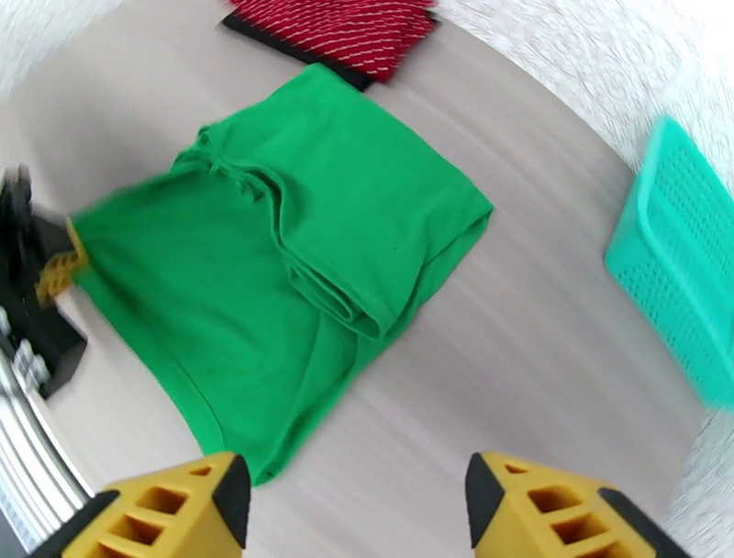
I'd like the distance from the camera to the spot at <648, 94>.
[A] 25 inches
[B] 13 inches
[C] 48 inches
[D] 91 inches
B
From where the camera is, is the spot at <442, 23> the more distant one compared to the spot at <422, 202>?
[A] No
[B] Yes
B
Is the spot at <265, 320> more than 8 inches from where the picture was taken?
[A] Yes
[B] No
A
